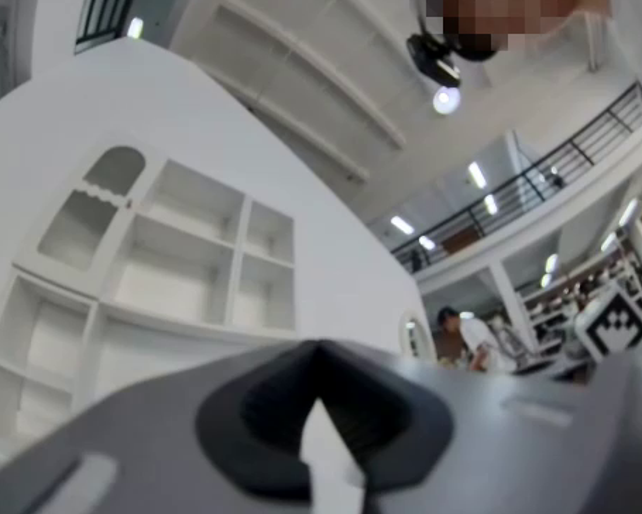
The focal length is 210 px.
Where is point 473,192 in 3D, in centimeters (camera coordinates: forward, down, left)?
(570.3, -192.6, -483.7)

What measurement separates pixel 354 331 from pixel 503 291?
3.214m

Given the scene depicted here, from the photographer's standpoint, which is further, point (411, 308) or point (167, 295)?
point (411, 308)

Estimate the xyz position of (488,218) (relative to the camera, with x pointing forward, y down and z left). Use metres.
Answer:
(4.533, -0.889, -4.263)

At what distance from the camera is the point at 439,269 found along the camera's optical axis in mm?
4081

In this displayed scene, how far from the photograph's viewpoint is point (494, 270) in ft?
10.466

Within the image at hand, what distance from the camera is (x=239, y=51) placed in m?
3.079

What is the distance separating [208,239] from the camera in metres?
0.738

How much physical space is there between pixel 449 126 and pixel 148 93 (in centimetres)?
620.8

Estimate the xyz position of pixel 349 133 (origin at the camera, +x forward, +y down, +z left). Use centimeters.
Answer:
(499.0, -323.1, -76.1)

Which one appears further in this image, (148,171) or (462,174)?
(462,174)

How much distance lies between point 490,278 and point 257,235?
502.0 centimetres

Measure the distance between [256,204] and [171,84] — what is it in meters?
1.466

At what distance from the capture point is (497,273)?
3.133m

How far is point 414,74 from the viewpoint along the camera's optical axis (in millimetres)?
3710

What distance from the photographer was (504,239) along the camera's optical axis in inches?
122.91

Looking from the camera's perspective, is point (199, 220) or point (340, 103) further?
point (340, 103)

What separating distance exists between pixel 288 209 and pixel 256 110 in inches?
168.18

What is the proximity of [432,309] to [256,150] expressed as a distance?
571.7 cm

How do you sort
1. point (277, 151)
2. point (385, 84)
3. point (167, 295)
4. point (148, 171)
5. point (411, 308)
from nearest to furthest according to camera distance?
point (148, 171) < point (167, 295) < point (277, 151) < point (411, 308) < point (385, 84)

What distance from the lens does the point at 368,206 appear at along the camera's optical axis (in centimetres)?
654.7

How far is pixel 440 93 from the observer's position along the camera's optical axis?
3.059 meters

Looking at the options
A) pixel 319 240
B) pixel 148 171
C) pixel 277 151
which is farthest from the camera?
pixel 277 151
